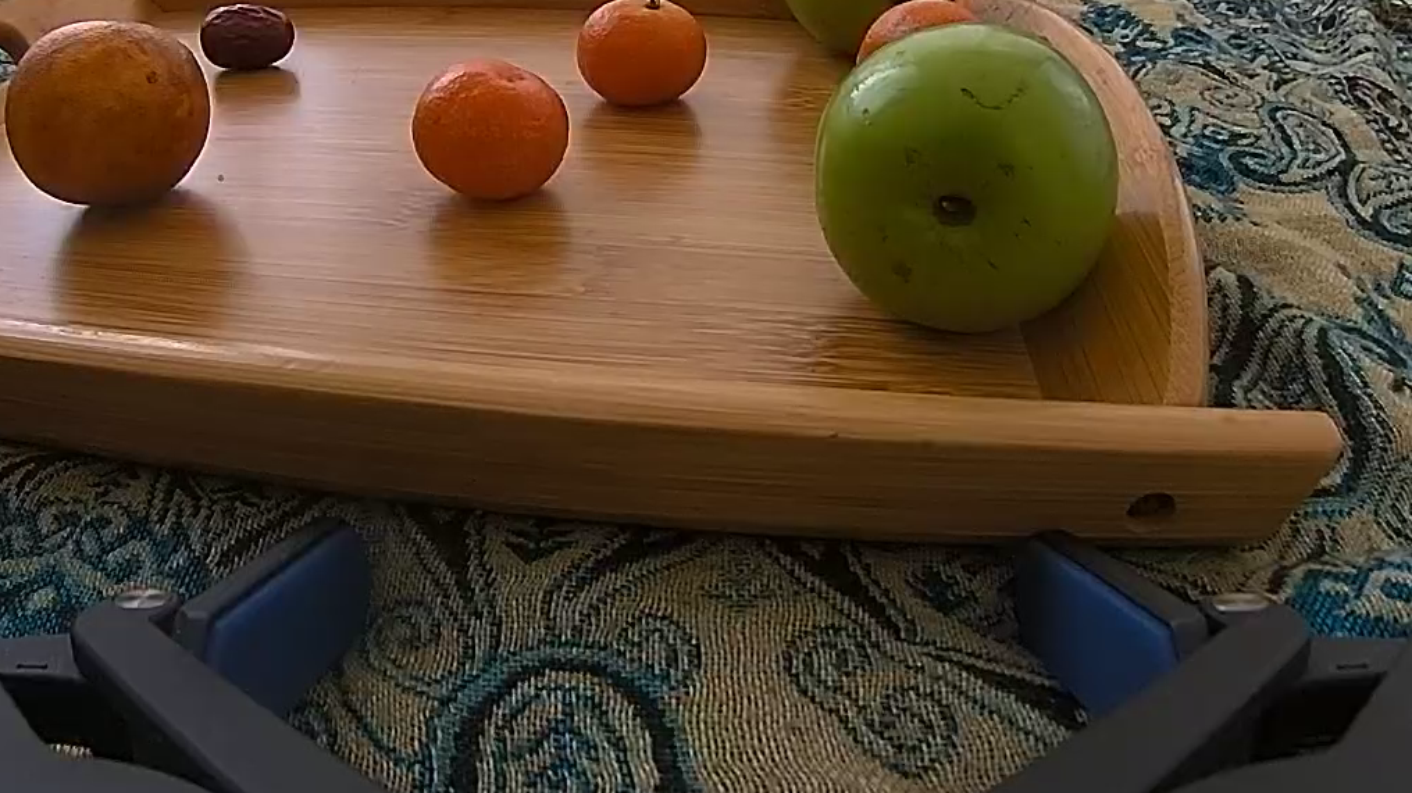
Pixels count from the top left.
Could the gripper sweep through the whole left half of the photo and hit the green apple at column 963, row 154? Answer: no
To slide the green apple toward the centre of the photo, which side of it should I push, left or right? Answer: right
